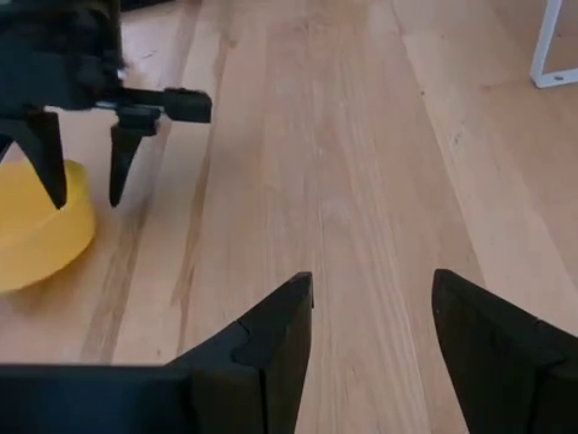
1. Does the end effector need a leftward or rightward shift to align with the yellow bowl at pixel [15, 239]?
The answer is left.
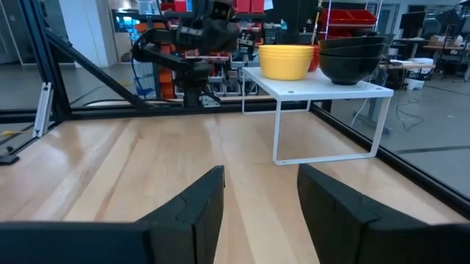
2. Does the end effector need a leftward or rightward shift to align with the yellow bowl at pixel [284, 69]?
The answer is right.
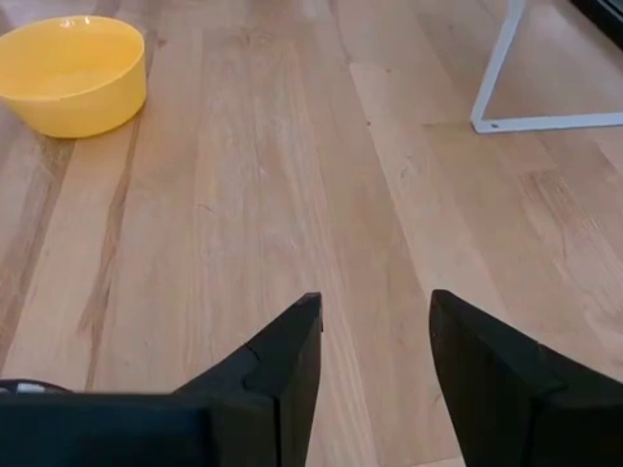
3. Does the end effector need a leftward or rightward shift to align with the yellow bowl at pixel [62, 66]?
The answer is left.
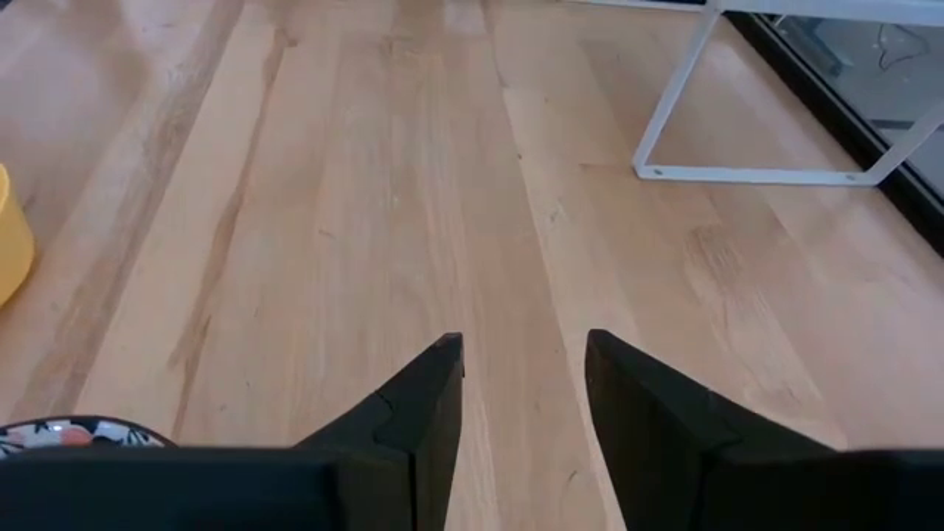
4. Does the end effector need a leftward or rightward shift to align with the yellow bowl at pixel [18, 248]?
The answer is left.
